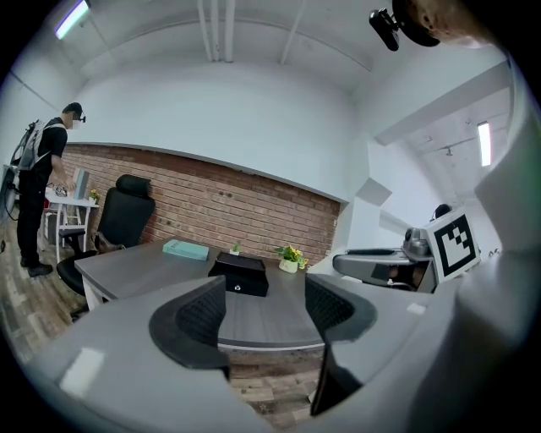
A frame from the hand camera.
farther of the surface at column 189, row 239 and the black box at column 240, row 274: surface at column 189, row 239
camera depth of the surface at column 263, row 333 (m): 0.27
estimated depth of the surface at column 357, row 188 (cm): 105
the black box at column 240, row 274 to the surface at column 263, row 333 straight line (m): 0.33
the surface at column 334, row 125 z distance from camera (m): 1.14
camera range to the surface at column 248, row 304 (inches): 15
